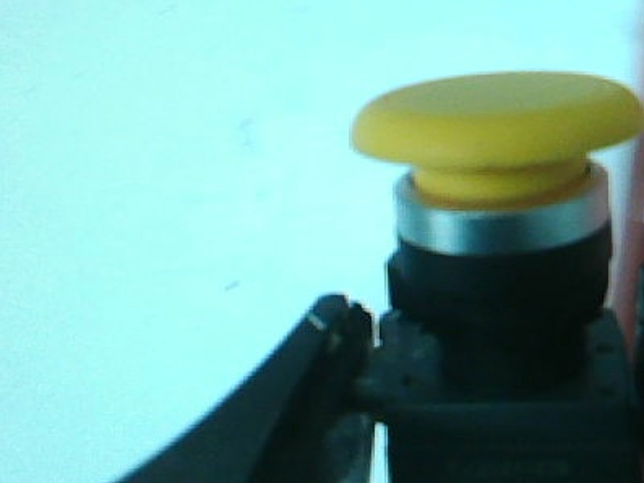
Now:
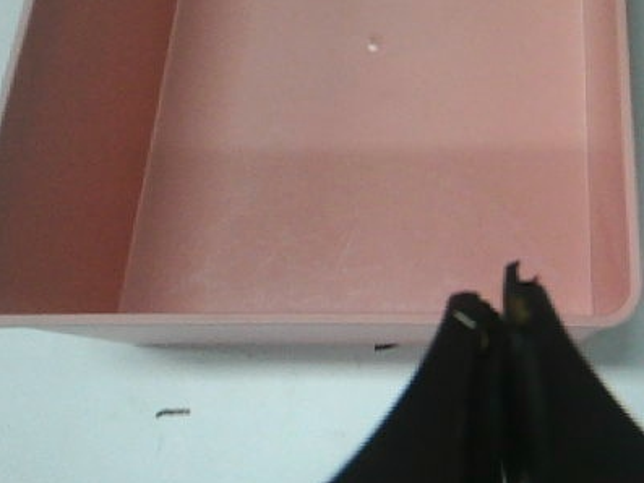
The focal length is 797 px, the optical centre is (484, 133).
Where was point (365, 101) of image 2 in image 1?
out of view
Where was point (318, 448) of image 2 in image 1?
out of view
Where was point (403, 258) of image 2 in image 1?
out of view
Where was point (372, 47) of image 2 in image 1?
out of view
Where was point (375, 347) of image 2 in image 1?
out of view
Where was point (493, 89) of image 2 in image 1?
out of view
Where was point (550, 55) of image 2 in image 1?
out of view
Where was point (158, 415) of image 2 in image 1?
out of view
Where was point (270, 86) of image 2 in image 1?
out of view
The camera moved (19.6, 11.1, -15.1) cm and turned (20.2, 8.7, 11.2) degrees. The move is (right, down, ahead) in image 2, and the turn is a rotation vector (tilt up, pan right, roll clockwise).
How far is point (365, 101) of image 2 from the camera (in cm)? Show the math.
In image 1: out of view, so can't triangulate
Depth by eye ≈ 40.8 cm
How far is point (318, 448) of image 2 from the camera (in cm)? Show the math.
In image 1: out of view, so can't triangulate
Depth by eye ≈ 34.7 cm
